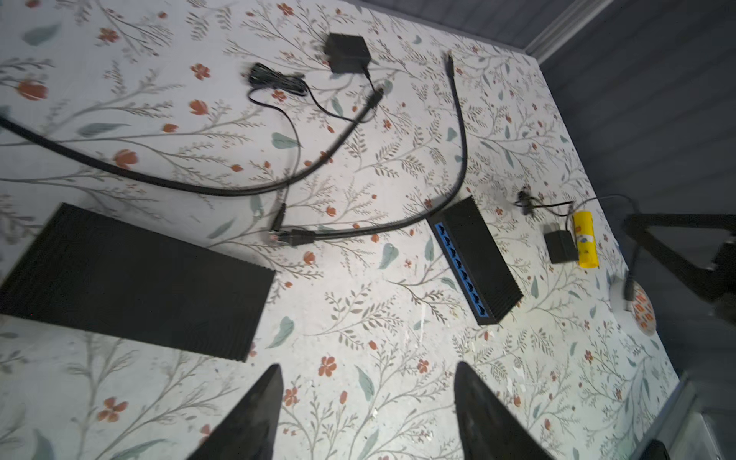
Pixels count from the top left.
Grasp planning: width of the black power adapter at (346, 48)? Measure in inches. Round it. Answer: The black power adapter at (346, 48): about 2 in.
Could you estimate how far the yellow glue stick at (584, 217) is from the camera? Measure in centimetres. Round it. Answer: About 47 cm.
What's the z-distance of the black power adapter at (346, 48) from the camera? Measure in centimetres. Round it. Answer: 32 cm.
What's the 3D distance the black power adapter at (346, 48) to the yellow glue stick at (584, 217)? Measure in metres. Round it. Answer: I get 0.49 m.
